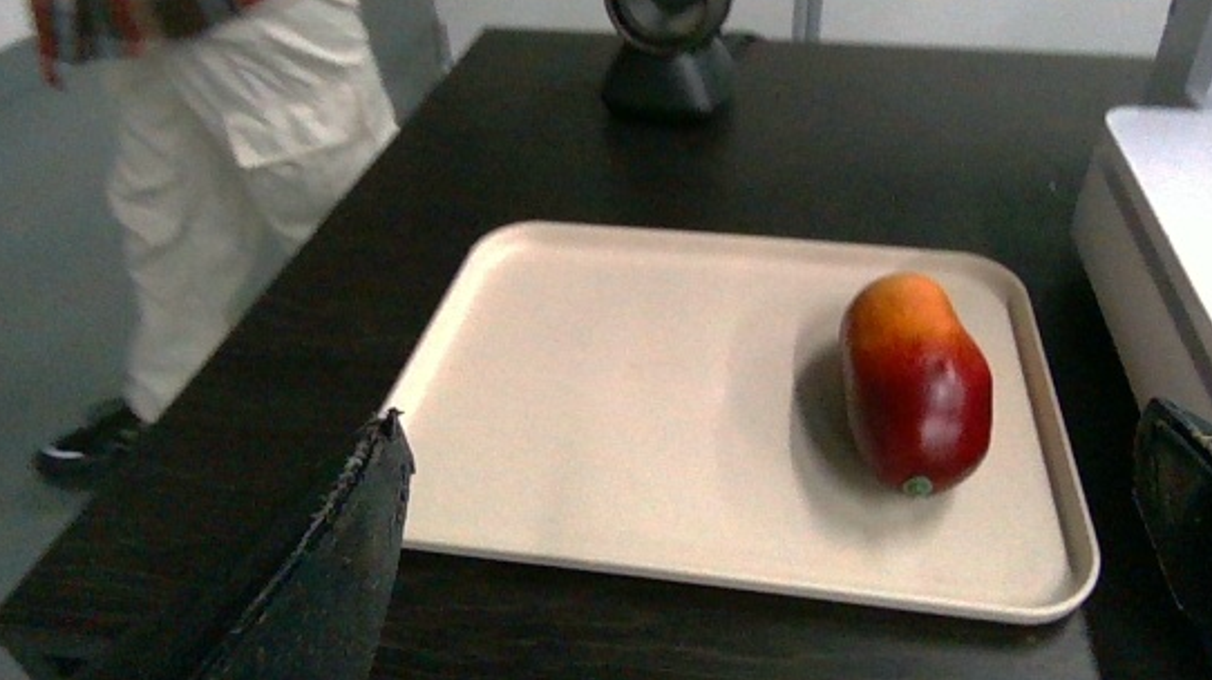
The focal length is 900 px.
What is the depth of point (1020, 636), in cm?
32.9
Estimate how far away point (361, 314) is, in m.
0.485
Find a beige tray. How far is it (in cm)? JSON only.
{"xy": [618, 394], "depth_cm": 43.0}
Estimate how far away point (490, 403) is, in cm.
42.6
